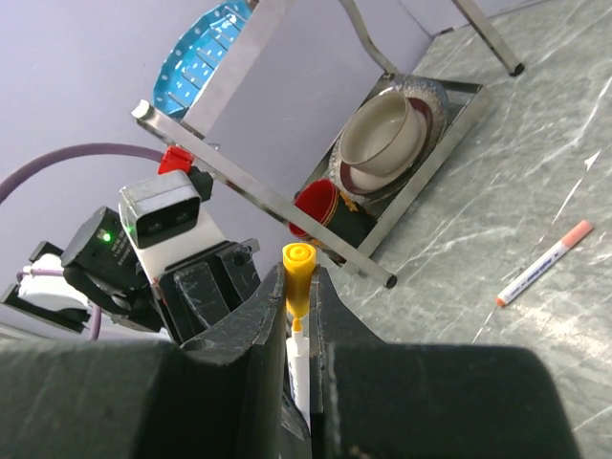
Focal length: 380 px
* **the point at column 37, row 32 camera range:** 63 cm.
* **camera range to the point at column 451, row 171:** 59 cm.
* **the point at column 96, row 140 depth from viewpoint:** 70 cm.
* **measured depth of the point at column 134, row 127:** 72 cm.
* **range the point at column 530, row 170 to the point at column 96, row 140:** 73 cm.
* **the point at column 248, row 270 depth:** 25 cm.
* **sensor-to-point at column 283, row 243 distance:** 90 cm.
